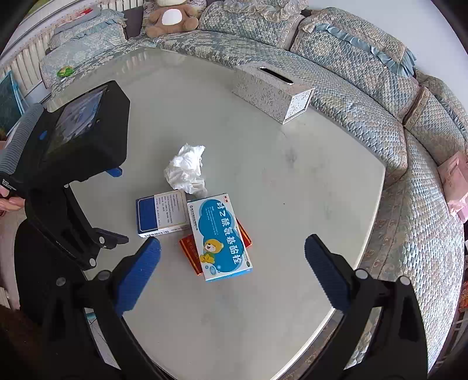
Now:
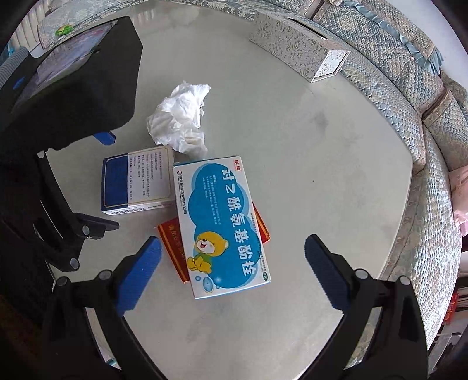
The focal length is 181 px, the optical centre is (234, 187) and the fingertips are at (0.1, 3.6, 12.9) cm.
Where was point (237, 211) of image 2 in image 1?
[227, 226]
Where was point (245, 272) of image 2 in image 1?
[235, 261]
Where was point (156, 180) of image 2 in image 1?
[175, 212]
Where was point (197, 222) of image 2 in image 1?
[204, 234]
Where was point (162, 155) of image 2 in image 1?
[178, 196]
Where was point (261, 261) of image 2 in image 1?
[244, 255]
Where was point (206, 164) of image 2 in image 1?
[207, 200]
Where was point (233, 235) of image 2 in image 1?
[226, 240]
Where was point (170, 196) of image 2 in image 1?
[186, 222]
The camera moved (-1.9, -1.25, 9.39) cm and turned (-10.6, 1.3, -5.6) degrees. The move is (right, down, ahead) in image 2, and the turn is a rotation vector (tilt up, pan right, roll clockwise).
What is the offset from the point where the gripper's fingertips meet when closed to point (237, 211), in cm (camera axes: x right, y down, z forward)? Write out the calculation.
Match in image 1: (227, 226)
Lens distortion: small
Corrected for the turn = (227, 226) rotated by (10.6, -1.3, 5.6) degrees = (221, 191)
Disparity in y = 191 - 211 = -20 px
Pixels from centre = 191 - 187 = 4 px
Depth = (focal length * move down - pixels from centre * move ahead) / disparity = (181 * (-1.25) - 4 * 9.39) / (-20) = (-226.25 - 37.56) / (-20) = -263.81 / (-20) = 13.2 cm
Right of the camera = (x - centre x) * depth / focal length = (237 - 234) * 13.2 / 181 = 0.2 cm
Down from the camera = (y - centre y) * depth / focal length = (211 - 187) * 13.2 / 181 = 1.8 cm
Offset = (right, down, depth) - fingertips = (0.2, 1.8, 13.2) - (0.1, 3.6, 12.9) = (0.1, -1.8, 0.3) cm
Would closing now pinch that exact spot? maybe
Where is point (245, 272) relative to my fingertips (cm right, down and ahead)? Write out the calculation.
Match in image 1: (235, 261)
Lens distortion: small
Corrected for the turn = (235, 261) rotated by (10.6, -1.3, 5.6) degrees = (226, 224)
Disparity in y = 224 - 272 = -48 px
Pixels from centre = 224 - 187 = 37 px
Depth = (focal length * move down - pixels from centre * move ahead) / disparity = (181 * (-1.25) - 37 * 9.39) / (-48) = (-226.25 - 347.43) / (-48) = -573.68 / (-48) = 12.0 cm
Right of the camera ≈ 0.8 cm
Down from the camera ≈ 6.1 cm
Offset = (right, down, depth) - fingertips = (0.8, 6.1, 12.0) - (0.1, 3.6, 12.9) = (0.7, 2.5, -0.9) cm
Would closing now pinch that exact spot? no
